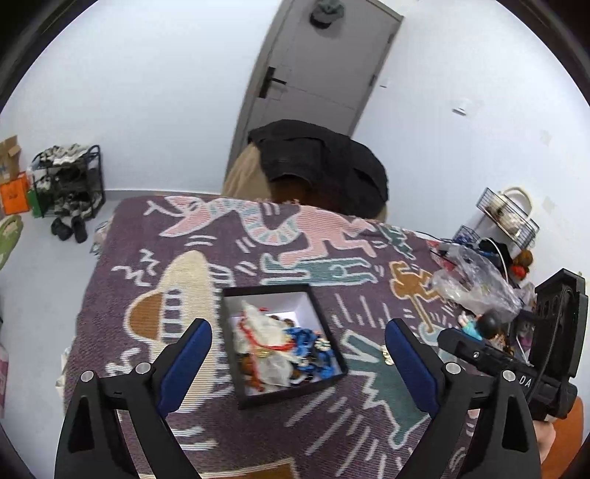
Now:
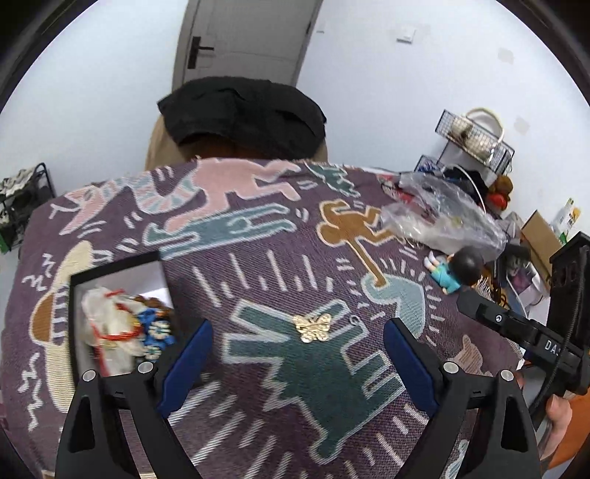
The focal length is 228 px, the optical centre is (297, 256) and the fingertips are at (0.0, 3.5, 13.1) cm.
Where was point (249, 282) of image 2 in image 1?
[351, 317]
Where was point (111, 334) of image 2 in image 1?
[270, 344]
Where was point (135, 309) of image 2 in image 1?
[282, 327]
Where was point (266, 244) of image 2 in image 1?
[358, 290]
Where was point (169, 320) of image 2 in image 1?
[323, 337]
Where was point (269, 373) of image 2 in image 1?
[367, 383]
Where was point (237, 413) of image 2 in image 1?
[347, 410]
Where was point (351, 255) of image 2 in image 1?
[412, 307]
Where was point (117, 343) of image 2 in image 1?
[276, 352]
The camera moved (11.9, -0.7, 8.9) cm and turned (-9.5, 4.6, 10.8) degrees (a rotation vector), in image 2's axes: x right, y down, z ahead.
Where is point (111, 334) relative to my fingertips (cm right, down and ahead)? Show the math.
Same point in image 1: (270, 344)
Lens distortion: too large to triangulate
Depth by eye ~ 13.0 cm
Right of the camera ~ -15.0 cm
Down from the camera ~ 6.3 cm
Offset = (right, down, depth) - fingertips = (-15.0, 6.3, 13.0) - (0.0, 3.5, 13.1) = (-15.0, 2.8, -0.1) cm
Between the fingers? no
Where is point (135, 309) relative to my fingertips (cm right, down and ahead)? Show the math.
Same point in image 1: (282, 327)
Lens distortion: too large to triangulate
Depth by eye ~ 16.2 cm
Right of the camera ~ -14.4 cm
Down from the camera ~ 4.8 cm
Offset = (right, down, depth) - fingertips = (-14.4, 4.8, 16.2) - (0.0, 3.5, 13.1) = (-14.4, 1.3, 3.1) cm
Between the fingers? no
